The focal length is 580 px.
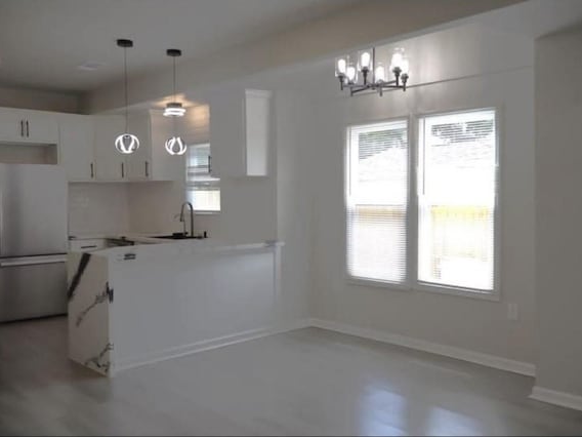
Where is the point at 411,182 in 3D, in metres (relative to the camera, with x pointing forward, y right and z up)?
(5.29, 1.10, 0.33)

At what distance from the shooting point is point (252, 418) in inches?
142

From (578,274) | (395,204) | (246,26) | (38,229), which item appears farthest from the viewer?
(38,229)

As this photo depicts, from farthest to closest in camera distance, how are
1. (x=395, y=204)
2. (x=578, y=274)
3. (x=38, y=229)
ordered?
(x=38, y=229) → (x=395, y=204) → (x=578, y=274)

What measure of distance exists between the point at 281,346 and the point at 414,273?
1.39 m

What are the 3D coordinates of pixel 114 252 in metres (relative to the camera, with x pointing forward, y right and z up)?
(4.62, -1.40, -0.27)

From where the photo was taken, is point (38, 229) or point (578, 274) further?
point (38, 229)

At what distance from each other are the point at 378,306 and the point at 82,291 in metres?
2.72

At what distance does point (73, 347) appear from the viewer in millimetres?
4955

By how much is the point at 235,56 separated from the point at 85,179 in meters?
3.07

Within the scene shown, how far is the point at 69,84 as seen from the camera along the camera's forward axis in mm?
6991

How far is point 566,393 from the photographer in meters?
3.79

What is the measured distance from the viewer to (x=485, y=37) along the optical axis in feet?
13.4

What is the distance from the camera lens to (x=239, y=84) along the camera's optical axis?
5.50 metres

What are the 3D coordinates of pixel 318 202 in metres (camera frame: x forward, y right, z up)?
(6.21, 0.29, 0.17)

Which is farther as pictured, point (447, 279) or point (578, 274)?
point (447, 279)

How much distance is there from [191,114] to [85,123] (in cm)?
138

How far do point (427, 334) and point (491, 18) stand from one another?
9.38 feet

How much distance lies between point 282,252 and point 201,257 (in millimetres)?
1077

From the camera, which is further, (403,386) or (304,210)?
(304,210)

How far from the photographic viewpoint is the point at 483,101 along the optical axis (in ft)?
15.6

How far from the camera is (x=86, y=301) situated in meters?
4.79

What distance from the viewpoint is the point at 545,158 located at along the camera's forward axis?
384 cm
